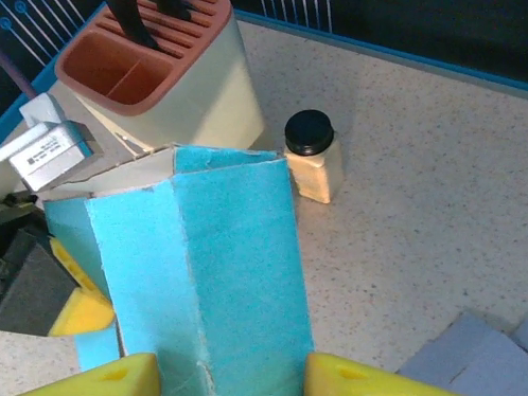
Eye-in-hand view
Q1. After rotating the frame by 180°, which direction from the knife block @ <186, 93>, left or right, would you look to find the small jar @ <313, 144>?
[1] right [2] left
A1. 2

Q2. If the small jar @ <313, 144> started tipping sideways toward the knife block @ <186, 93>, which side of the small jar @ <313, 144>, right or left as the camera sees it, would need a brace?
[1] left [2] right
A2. 1

